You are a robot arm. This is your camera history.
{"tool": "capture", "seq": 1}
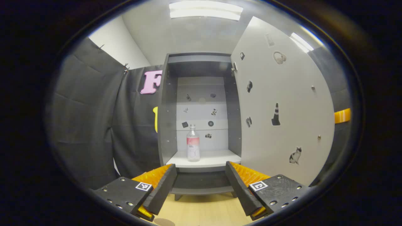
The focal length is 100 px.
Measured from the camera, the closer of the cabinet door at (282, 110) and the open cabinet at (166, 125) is the cabinet door.
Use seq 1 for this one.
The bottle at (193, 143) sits 465mm from the camera.
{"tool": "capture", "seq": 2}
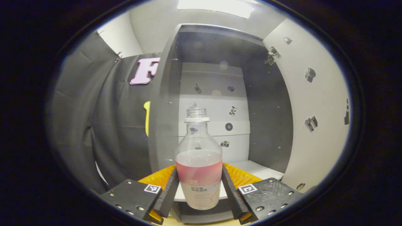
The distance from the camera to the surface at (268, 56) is 279mm.
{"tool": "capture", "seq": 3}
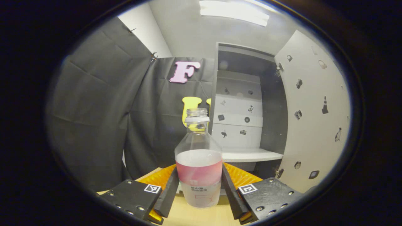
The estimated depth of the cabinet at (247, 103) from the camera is 671mm.
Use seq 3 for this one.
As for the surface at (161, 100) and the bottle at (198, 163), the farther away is the surface at (161, 100).
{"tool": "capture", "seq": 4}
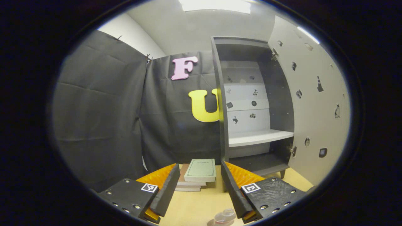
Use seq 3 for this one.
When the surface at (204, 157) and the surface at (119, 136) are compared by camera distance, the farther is the surface at (119, 136).
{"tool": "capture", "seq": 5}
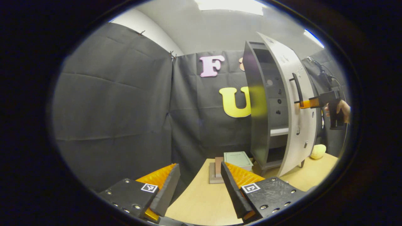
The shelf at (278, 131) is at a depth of 440mm.
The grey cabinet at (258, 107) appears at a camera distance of 568mm.
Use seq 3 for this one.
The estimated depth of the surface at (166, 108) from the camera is 864mm.
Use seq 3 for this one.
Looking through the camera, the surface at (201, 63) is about 1042mm away.
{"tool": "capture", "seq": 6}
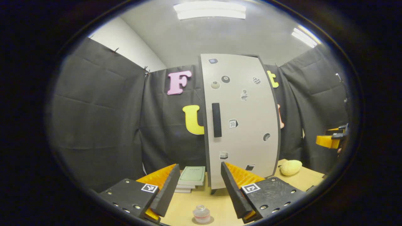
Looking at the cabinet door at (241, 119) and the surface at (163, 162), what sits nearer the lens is the cabinet door at (241, 119).
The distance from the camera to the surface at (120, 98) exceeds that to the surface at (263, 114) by 334mm.
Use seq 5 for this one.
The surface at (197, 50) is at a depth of 2284mm.
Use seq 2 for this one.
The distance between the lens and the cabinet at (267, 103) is 364mm.
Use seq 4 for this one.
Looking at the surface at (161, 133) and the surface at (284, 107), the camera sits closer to the surface at (284, 107).
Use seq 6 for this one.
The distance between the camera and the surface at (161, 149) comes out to 952mm.
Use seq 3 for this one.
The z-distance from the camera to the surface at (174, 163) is 768mm.
